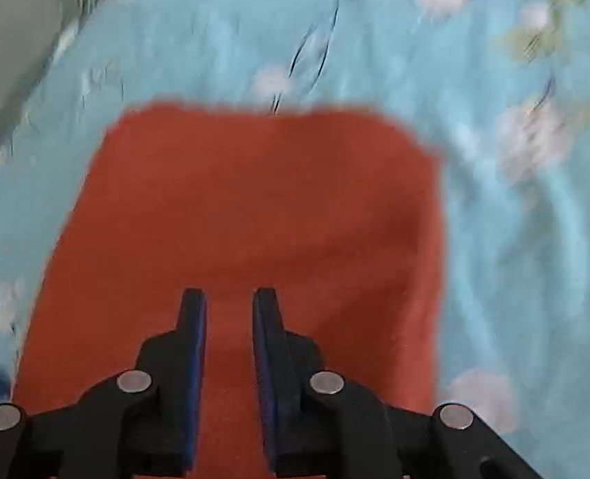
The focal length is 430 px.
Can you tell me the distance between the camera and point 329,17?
0.967 feet

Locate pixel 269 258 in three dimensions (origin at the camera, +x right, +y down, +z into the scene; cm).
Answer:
(-1.1, 0.9, 19.0)

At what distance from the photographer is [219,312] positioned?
0.611 ft

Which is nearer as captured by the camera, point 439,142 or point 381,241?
point 381,241

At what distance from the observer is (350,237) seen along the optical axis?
18.0 cm

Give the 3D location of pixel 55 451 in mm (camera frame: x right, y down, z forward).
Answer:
(-42, 41, 63)

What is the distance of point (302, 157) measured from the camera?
21.0 centimetres

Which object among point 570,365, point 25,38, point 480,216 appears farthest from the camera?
point 25,38

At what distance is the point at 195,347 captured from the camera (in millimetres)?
93

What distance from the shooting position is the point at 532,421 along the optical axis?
0.15m

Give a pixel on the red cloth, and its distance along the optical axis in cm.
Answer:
(263, 207), 20.6 cm

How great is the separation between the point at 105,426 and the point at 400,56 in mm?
268

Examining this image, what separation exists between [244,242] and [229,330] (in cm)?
4.2

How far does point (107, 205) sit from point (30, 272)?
13.8 cm

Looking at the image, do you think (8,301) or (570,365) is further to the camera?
(8,301)

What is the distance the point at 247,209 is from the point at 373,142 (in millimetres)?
69

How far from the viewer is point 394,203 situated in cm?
17.9

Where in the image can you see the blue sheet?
(575, 218)

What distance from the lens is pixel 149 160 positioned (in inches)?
10.11
